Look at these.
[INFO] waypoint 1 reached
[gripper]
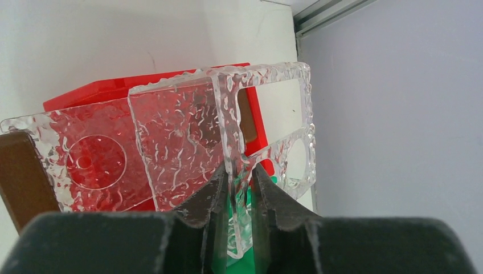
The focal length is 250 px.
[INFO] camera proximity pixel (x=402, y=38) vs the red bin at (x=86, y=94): the red bin at (x=86, y=94)
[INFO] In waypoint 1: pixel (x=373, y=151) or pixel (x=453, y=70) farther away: pixel (x=373, y=151)
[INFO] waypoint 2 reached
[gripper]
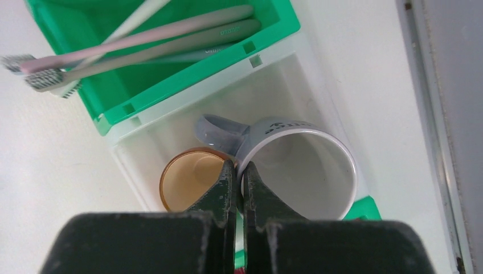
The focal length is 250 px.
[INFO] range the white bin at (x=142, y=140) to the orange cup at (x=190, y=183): 0.07 metres
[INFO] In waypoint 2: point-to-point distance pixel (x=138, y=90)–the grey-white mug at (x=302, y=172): 0.17 metres
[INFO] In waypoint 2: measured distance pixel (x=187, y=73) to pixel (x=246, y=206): 0.11 metres
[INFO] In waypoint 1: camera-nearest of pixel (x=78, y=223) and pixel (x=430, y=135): pixel (x=78, y=223)
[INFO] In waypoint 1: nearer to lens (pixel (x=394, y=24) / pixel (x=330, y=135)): pixel (x=394, y=24)
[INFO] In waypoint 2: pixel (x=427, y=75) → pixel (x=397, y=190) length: 0.13 metres
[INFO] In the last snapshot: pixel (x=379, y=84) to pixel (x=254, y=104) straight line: 0.12 metres
